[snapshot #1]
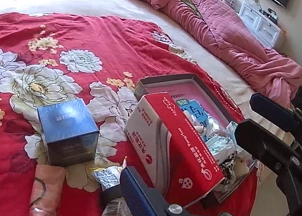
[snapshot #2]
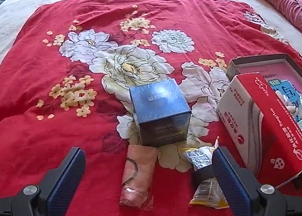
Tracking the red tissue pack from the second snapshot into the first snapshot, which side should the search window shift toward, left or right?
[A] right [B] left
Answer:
[B] left
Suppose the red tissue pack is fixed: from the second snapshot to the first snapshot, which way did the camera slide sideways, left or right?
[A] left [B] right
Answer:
[B] right
